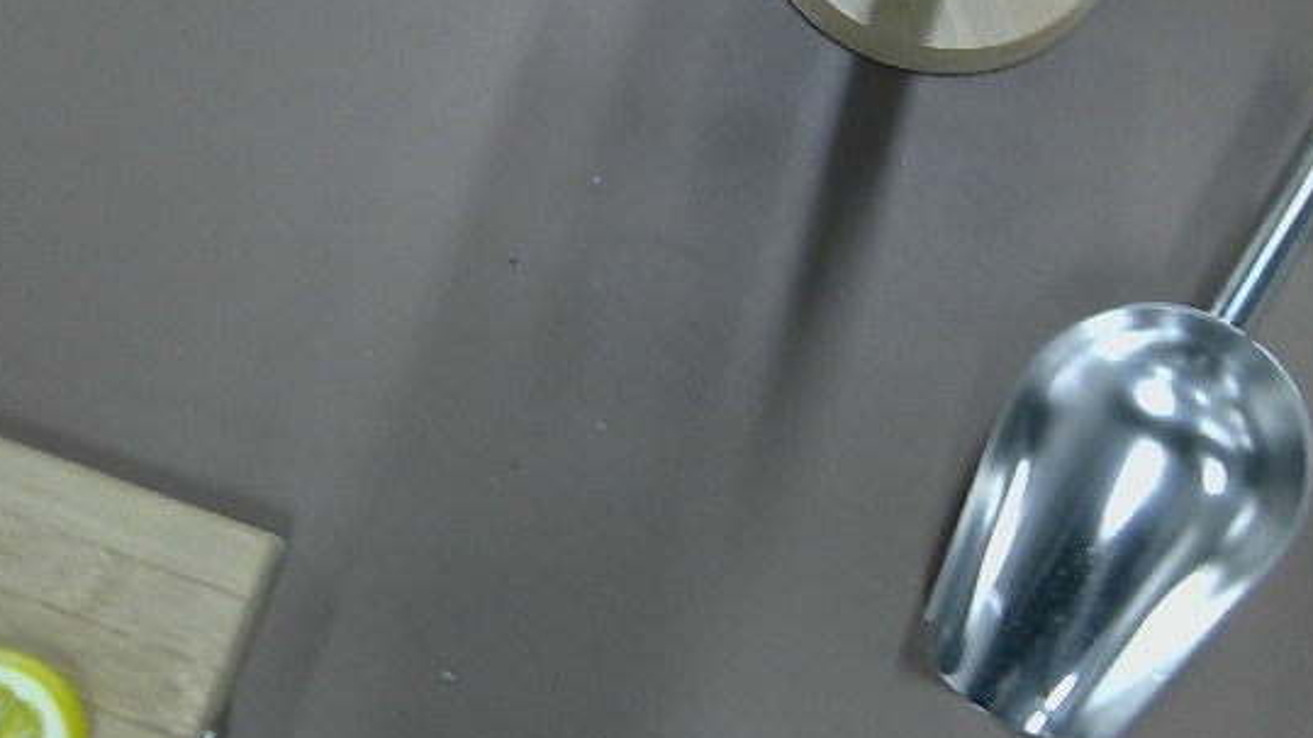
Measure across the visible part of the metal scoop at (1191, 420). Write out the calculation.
True size ~ 9.3 cm
Endpoints: (1080, 321), (1300, 518)
Size in the image = sqrt((1300 - 1080)**2 + (518 - 321)**2) = 295 px
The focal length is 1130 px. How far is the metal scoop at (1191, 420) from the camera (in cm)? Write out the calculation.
Distance = focal length * true size / size in the image = 1130 * 9.3 / 295 = 35.6 cm
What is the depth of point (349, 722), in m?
0.37
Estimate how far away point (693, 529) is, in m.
0.39
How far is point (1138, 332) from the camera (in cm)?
37.9
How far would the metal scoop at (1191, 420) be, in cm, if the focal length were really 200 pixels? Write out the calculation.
Distance = focal length * true size / size in the image = 200 * 9.3 / 295 = 6.3 cm
